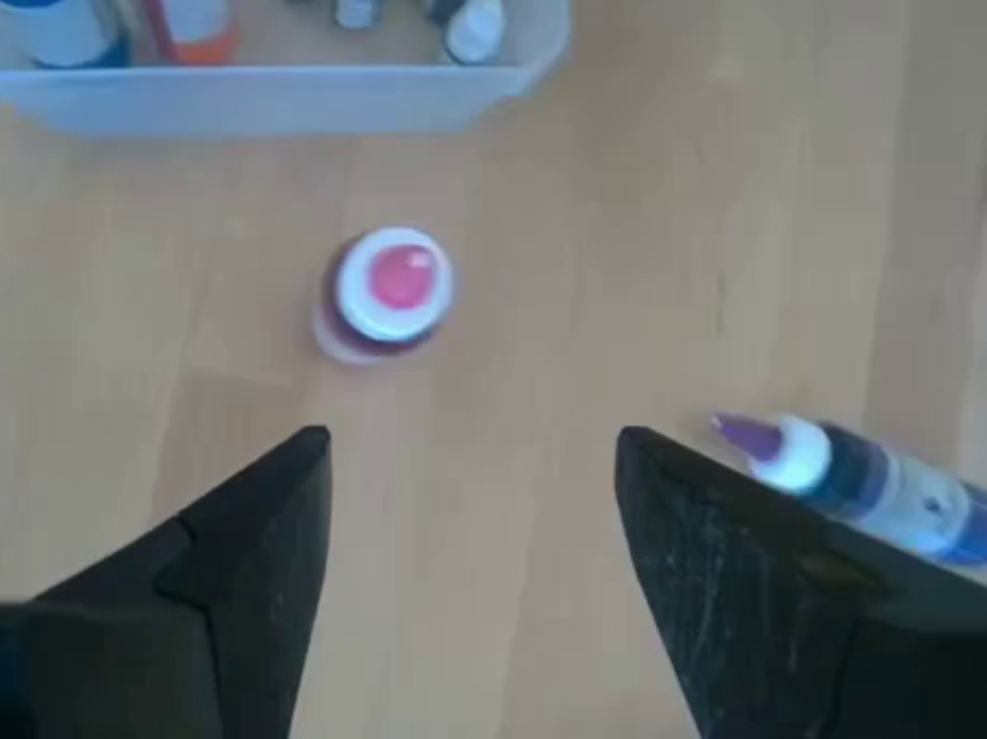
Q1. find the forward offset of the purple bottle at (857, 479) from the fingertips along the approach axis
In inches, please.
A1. The purple bottle at (857, 479): 5.2 in.

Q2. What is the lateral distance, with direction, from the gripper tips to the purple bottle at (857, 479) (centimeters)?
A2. From here, 16.4 cm to the right.

